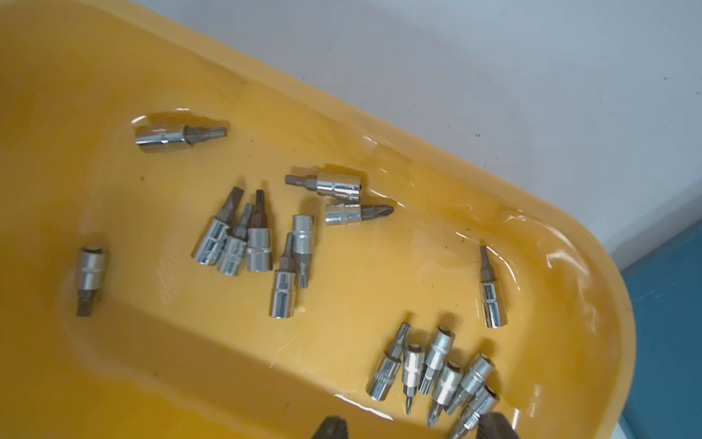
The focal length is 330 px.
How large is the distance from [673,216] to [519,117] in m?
0.097

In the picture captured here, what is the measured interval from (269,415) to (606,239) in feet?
0.655

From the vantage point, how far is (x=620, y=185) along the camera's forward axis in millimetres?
165

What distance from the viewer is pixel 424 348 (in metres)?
0.171

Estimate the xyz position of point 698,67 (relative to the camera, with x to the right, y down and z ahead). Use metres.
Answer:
(0.181, -0.074, 0.161)

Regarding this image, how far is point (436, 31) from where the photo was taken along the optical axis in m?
0.169

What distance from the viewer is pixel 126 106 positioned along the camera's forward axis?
173 mm

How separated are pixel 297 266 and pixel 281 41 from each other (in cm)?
10.6

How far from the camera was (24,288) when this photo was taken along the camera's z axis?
0.169m

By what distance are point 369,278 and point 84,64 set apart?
15.0 centimetres

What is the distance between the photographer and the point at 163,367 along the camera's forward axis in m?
0.179

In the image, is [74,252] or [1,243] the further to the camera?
[74,252]

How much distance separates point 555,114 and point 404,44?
8.5 centimetres

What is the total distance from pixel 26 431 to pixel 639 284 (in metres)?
0.302

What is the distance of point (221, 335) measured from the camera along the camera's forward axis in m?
0.177

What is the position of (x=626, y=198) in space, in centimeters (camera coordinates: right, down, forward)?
(14.7, -1.0, 16.5)

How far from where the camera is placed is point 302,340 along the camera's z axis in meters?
0.175

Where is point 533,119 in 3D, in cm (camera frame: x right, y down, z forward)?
(9.6, -4.8, 16.7)

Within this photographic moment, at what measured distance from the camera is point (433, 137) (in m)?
0.170
